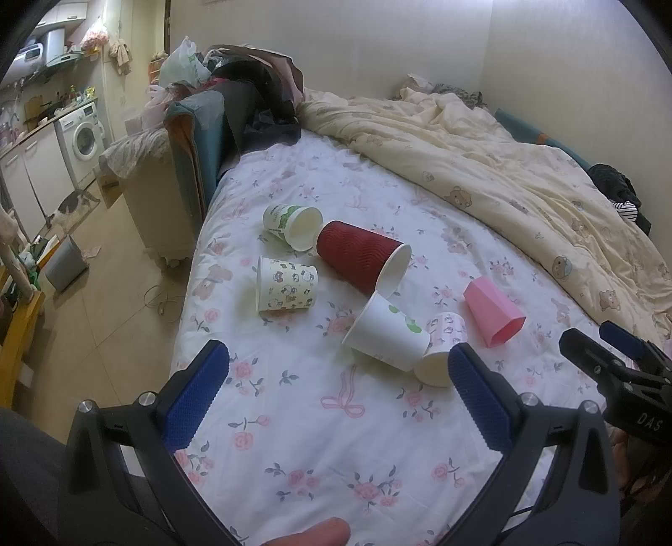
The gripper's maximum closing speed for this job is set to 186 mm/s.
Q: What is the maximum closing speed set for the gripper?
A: The gripper's maximum closing speed is set to 186 mm/s.
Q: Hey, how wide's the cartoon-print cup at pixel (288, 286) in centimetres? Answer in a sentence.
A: For the cartoon-print cup at pixel (288, 286), the width is 7.1 centimeters.
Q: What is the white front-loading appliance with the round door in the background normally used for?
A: It is a washing machine, normally used for washing clothes.
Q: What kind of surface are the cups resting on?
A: They are resting on a bed covered with a white sheet with a pink floral pattern.
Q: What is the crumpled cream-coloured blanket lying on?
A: The cream-coloured blanket is lying on the bed.
